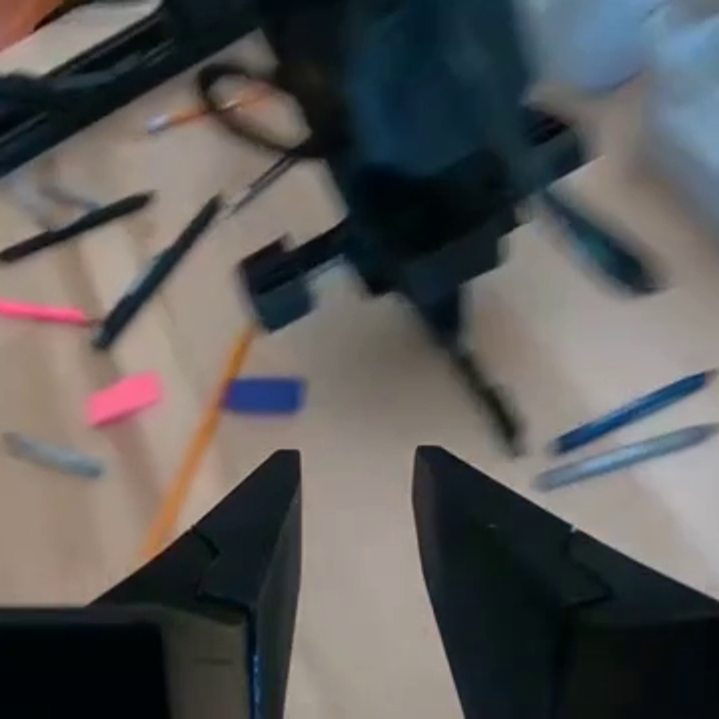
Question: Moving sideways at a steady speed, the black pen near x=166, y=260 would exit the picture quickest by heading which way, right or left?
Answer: left

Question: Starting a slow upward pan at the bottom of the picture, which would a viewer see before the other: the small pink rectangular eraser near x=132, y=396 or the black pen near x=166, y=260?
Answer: the small pink rectangular eraser

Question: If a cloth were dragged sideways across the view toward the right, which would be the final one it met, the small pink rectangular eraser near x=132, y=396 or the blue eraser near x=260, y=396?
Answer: the blue eraser

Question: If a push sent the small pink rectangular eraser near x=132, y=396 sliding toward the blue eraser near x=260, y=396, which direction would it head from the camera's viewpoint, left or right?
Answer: right

